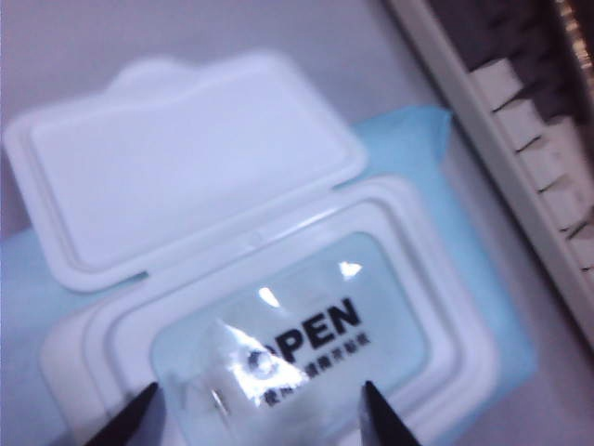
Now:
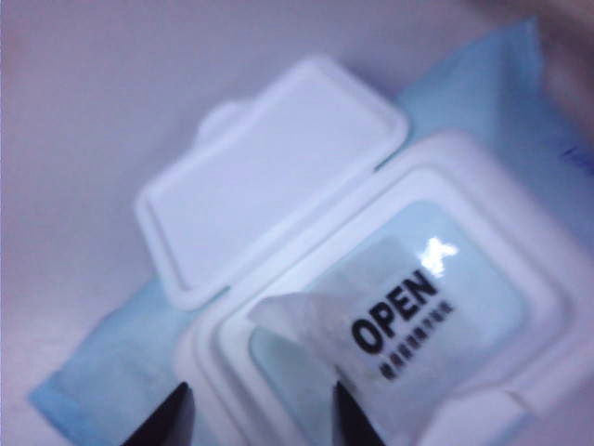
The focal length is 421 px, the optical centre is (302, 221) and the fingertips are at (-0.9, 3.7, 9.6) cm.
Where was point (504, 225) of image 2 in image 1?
[429, 274]
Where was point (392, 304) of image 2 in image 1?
[305, 331]
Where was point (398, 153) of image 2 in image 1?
[354, 182]
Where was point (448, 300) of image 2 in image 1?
[368, 333]
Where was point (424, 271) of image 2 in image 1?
[353, 301]
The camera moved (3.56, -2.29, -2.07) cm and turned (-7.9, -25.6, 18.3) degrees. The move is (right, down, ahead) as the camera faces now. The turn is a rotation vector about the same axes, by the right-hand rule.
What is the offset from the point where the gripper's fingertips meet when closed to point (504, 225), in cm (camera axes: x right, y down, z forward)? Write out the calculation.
Match in image 1: (429, 274)
Lens distortion: small
Without the rotation = (429, 274) rotated by (7.9, 25.6, -18.3) degrees = (687, 131)
Parallax in x = 687 - 504 = 183 px
Pixels from centre = 687 - 302 = 385 px
Depth = (focal length * move right - pixels from centre * move ahead) / parallax = (421 * 3.56 - 385 * (-2.07)) / 183 = (1498.76 - (-796.95)) / 183 = 2295.71 / 183 = 12.5 cm
Right of the camera = (x - centre x) * depth / focal length = (504 - 302) * 12.5 / 421 = 6.0 cm
Down from the camera = (y - centre y) * depth / focal length = (225 - 221) * 12.5 / 421 = 0.1 cm
Offset = (right, down, depth) - fingertips = (6.0, 0.1, 12.5) - (-0.9, 3.7, 9.6) = (6.9, -3.6, 2.9) cm
Would the fingertips close on that exact spot? no
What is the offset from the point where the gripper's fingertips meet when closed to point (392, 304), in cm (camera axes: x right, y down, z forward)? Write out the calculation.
Match in image 1: (305, 331)
Lens distortion: small
Without the rotation = (305, 331) rotated by (7.9, 25.6, -18.3) degrees = (532, 241)
Parallax in x = 532 - 392 = 140 px
Pixels from centre = 532 - 302 = 230 px
Depth = (focal length * move right - pixels from centre * move ahead) / parallax = (421 * 3.56 - 230 * (-2.07)) / 140 = (1498.76 - (-476.1)) / 140 = 1974.86 / 140 = 14.1 cm
Right of the camera = (x - centre x) * depth / focal length = (392 - 302) * 14.1 / 421 = 3.0 cm
Down from the camera = (y - centre y) * depth / focal length = (304 - 221) * 14.1 / 421 = 2.8 cm
Offset = (right, down, depth) - fingertips = (3.0, 2.8, 14.1) - (-0.9, 3.7, 9.6) = (3.9, -0.9, 4.5) cm
Would the fingertips close on that exact spot? no
